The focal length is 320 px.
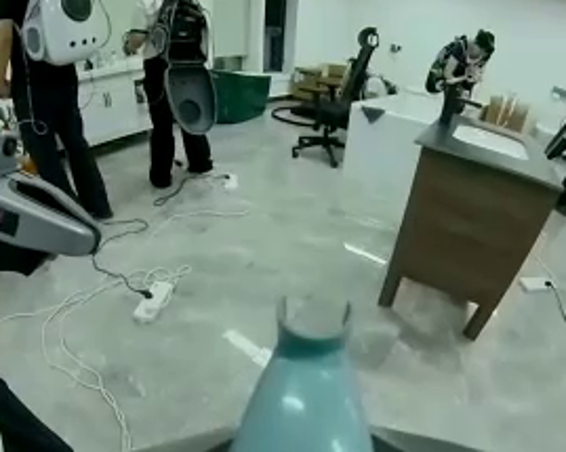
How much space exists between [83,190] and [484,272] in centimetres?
212.5

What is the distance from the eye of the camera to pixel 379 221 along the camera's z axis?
6.443 feet

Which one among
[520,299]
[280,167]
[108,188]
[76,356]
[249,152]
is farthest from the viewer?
[249,152]

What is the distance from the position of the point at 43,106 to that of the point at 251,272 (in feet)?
4.581

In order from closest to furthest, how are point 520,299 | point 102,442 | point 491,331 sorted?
point 102,442
point 491,331
point 520,299

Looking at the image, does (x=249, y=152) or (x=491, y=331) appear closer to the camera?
(x=491, y=331)

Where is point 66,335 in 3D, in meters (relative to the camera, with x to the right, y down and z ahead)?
(-0.911, 0.428, 1.152)

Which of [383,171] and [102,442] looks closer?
[102,442]

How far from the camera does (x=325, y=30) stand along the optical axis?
514.5cm

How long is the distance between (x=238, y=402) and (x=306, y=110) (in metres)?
2.387

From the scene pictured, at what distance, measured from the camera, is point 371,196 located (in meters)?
2.275

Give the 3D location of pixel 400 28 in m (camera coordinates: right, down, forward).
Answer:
(1.914, -3.401, 4.842)

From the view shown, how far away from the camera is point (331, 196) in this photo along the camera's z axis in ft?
7.329

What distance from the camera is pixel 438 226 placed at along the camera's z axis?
1.044 m

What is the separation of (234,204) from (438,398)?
5.284 ft

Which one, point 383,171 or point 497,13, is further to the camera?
point 497,13

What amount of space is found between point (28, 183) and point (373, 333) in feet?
4.031

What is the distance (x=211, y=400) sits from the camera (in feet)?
3.141

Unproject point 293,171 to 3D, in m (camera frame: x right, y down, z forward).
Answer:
(0.082, -0.447, 2.602)

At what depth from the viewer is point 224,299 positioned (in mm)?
1365

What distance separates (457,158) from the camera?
0.912 m

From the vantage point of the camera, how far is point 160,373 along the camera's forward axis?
40.82 inches

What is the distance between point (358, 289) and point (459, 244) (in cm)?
54.6
